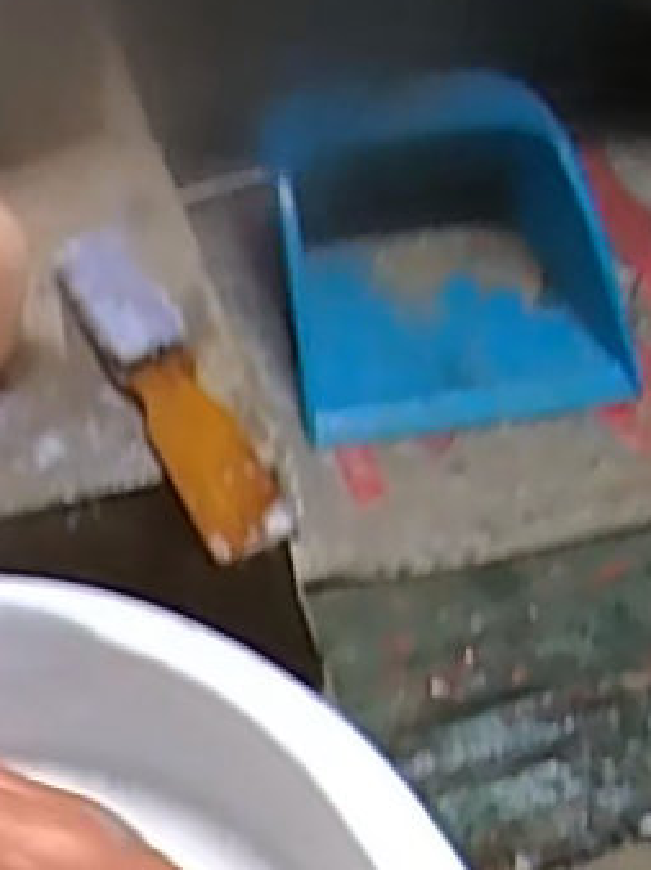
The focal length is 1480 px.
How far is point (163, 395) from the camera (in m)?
0.640
